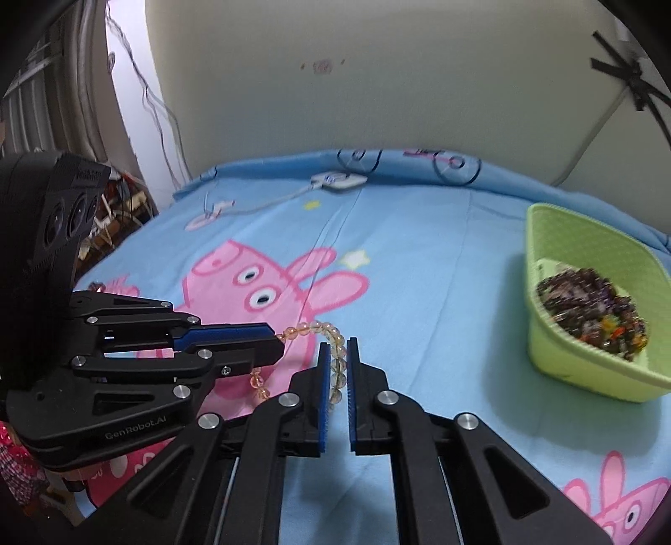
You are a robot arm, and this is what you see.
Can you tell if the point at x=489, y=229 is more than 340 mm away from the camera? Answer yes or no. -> no
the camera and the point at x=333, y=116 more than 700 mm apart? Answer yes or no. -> no
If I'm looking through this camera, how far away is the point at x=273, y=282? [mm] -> 234 mm
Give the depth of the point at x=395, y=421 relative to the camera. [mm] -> 69 mm
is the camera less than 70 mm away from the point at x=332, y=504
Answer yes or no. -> no
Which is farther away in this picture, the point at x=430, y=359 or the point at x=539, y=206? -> the point at x=539, y=206
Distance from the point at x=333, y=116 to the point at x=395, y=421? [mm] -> 439 mm
